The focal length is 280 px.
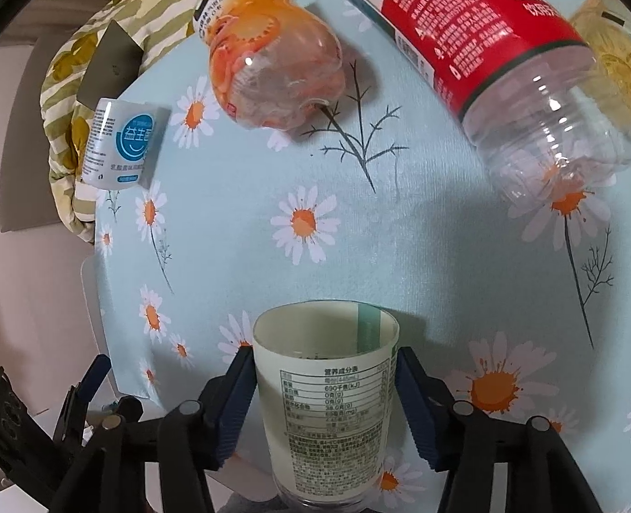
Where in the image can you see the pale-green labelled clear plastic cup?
(330,423)

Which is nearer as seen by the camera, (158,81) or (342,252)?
(342,252)

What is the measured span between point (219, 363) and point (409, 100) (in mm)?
216

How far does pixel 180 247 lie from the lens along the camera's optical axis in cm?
20.2

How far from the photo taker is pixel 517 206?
97 mm

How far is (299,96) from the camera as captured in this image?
0.107m

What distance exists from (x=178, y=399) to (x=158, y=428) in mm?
241

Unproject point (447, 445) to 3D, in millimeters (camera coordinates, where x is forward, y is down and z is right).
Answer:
(59, 53, 38)

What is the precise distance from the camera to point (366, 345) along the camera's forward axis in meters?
0.131

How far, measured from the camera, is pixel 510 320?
10.3 centimetres

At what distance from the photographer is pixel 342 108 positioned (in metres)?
0.128

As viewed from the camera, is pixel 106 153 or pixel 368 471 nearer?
pixel 368 471

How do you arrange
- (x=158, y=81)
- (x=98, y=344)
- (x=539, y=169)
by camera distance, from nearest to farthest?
(x=539, y=169)
(x=158, y=81)
(x=98, y=344)

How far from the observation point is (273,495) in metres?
0.171

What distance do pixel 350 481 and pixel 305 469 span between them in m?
0.022

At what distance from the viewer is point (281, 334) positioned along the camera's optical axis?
5.21 inches

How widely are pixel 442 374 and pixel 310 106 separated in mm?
147

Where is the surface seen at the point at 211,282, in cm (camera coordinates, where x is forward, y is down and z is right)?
(18.9, 1.8, -7.4)
